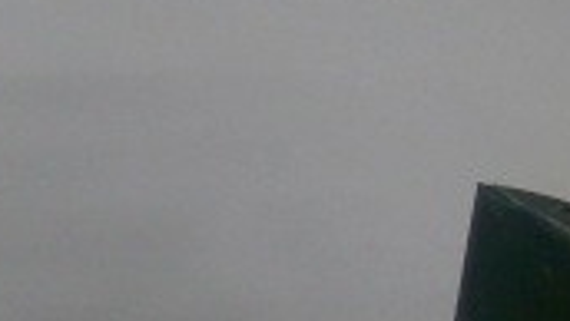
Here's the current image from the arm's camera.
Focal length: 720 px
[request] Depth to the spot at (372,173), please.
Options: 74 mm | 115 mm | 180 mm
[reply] 180 mm
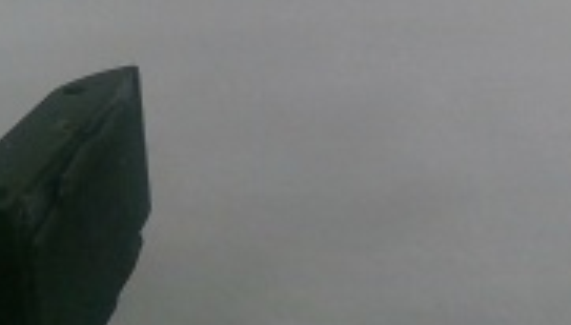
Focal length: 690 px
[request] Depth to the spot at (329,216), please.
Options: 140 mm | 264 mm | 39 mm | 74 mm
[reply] 140 mm
